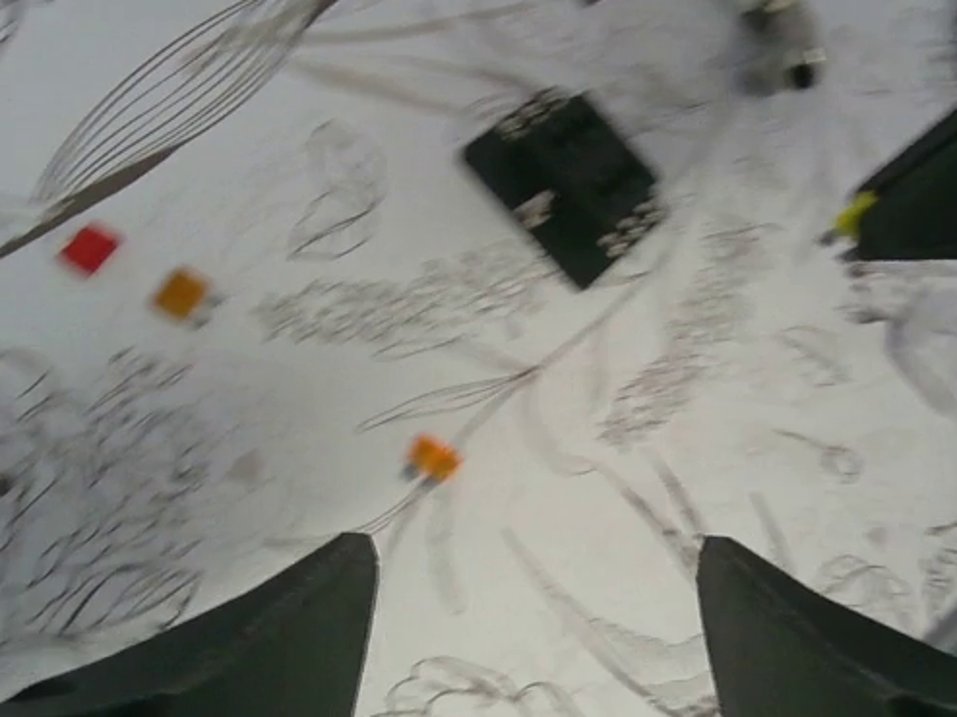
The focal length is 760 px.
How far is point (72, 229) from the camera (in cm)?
28.0
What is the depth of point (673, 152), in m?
0.401
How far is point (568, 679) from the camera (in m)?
0.314
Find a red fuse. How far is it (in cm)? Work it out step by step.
Position in the image: (92, 247)
Edge pixels: (72, 268), (107, 229)
Size in pixels = √((107 − 72)² + (268 − 229)²) = 52 px
Real size ≈ 1.9 cm
Depth = focal length × real size / size in pixels = 760 × 1.9 / 52 = 27.8 cm
